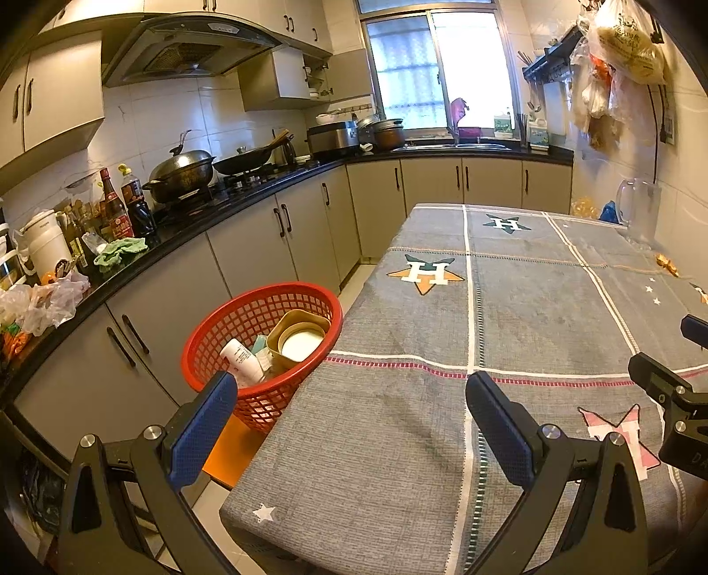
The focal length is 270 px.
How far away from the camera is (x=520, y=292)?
0.294m

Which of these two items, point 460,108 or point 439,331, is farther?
point 460,108

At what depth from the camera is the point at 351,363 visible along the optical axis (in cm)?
24.4

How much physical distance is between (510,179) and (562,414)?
152.9 cm

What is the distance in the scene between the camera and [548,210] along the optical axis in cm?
124.8

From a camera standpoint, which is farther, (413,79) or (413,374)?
(413,79)

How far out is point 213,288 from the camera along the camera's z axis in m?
0.795

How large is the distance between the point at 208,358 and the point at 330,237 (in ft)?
4.140

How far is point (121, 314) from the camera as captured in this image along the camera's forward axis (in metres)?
0.496

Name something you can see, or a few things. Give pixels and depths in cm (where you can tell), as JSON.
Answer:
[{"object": "red mesh basket", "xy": [230, 323]}, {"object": "white bottle", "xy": [242, 362], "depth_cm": 29.3}, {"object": "tan square tub", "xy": [299, 339], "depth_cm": 31.3}]

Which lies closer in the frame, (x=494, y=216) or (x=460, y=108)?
(x=494, y=216)

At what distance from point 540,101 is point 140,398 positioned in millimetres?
2539

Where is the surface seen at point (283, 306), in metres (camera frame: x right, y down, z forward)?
(-0.101, 0.018, 0.395)

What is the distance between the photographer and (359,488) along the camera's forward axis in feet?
0.477

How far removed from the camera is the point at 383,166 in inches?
59.86

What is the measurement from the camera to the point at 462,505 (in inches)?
4.77

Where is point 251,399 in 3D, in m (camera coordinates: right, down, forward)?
(-0.093, 0.097, 0.227)

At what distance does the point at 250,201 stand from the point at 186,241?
1.031 ft
